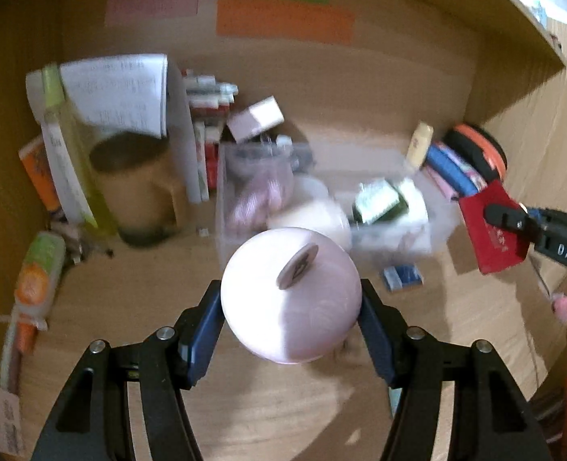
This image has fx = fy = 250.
Input: Estimate how far the spot at x=396, y=272 lies from the spot at x=307, y=126 in the physical scene. (in cm)
Output: 27.8
Input: Need depth of the spot at x=460, y=190 from the camera. (in cm)
Output: 34.7
Input: Would you say the spot at x=260, y=42 lies more than 60 cm from where the camera is? True or false?
Output: False
Input: Estimate the distance between the camera and the spot at x=307, y=126. (in cm)
Output: 39.6
